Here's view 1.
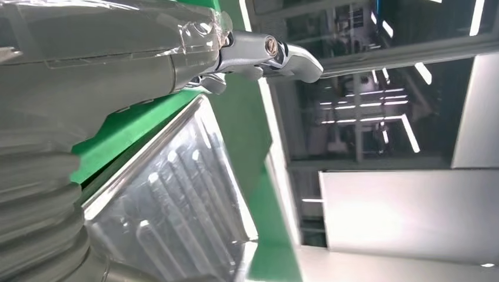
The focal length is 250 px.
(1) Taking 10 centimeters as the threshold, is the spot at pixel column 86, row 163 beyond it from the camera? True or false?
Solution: True.
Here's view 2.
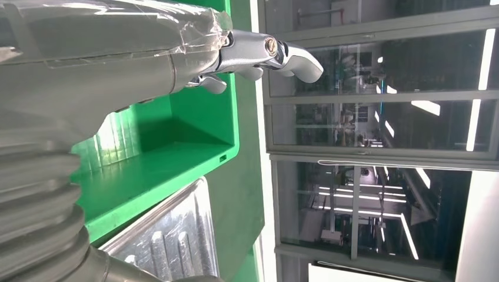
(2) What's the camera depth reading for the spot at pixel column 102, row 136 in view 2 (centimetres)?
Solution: 29.3 centimeters.
